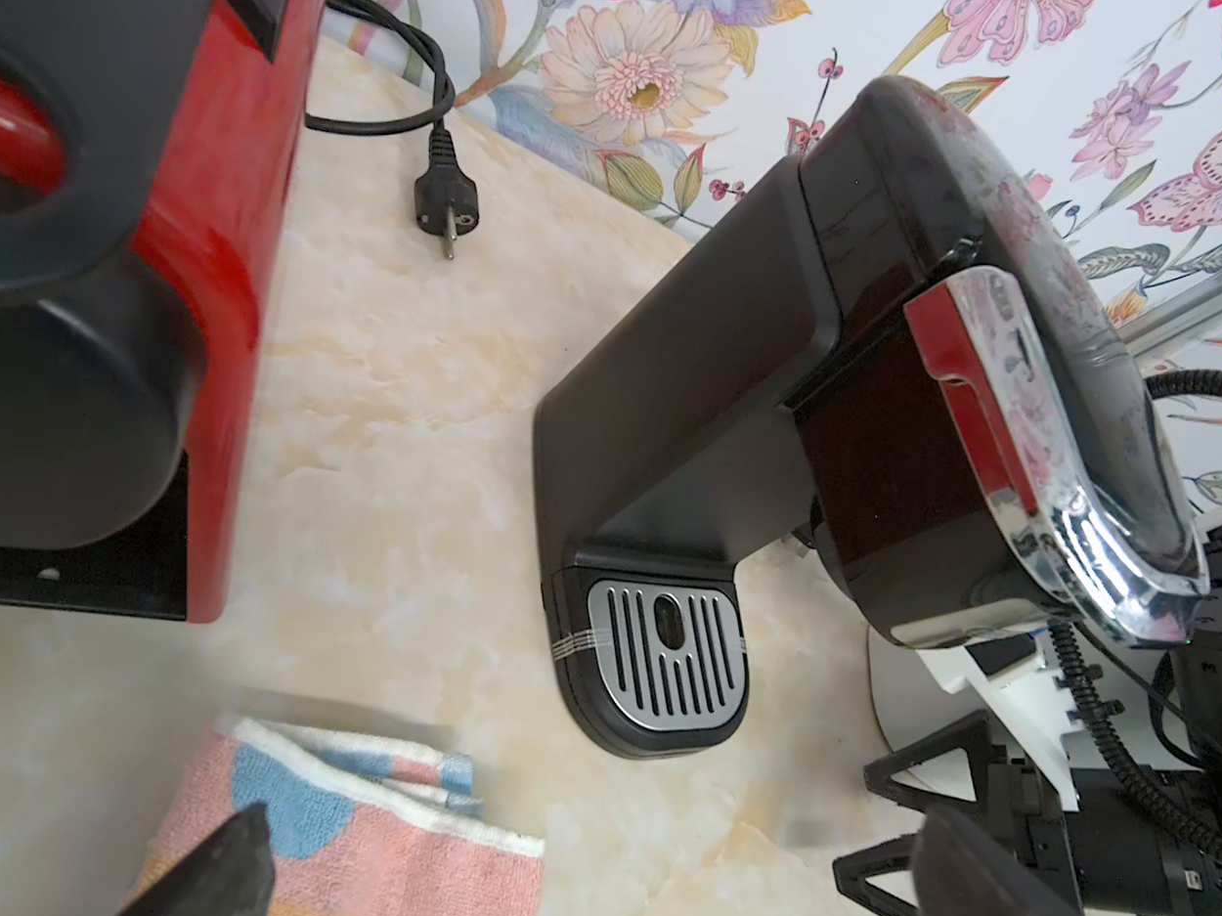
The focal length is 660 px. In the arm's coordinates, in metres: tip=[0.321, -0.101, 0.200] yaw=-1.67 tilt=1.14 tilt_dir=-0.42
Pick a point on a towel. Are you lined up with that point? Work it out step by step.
Towel: pixel (408, 889)
Spot straight below the gripper: (326, 894)
Error right in the image: about 0.027 m
Error up in the image: about 0.003 m
Image right, in the arm's axes = (cos(yaw), sin(yaw)) = (cos(-1.67), sin(-1.67)) = (-0.099, -0.995)
Image up, in the arm's axes = (-sin(yaw), cos(yaw)) = (0.995, -0.099)
Move = error right * image right + error up * image up = 0.027 * (-0.099, -0.995) + 0.003 * (0.995, -0.099) = (0.000, -0.027) m
Target = tip + move = (0.321, -0.101) + (0.000, -0.027) = (0.321, -0.128) m
Length of the move = sqrt(0.000^2 + (-0.027)^2) = 0.027 m
Lined up (within 0.02 m)? 0.027 >= 0.02, so no
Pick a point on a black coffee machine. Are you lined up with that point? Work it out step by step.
Black coffee machine: pixel (871, 379)
Spot straight below the gripper: (326, 894)
Error right in the image: about 0.106 m
Error up in the image: about 0.132 m
Image right, in the arm's axes = (cos(yaw), sin(yaw)) = (cos(-1.67), sin(-1.67)) = (-0.099, -0.995)
Image up, in the arm's axes = (-sin(yaw), cos(yaw)) = (0.995, -0.099)
Move = error right * image right + error up * image up = 0.106 * (-0.099, -0.995) + 0.132 * (0.995, -0.099) = (0.121, -0.119) m
Target = tip + move = (0.321, -0.101) + (0.121, -0.119) = (0.442, -0.220) m
Length of the move = sqrt(0.121^2 + (-0.119)^2) = 0.170 m
Lined up (within 0.02 m)? 0.170 >= 0.02, so no
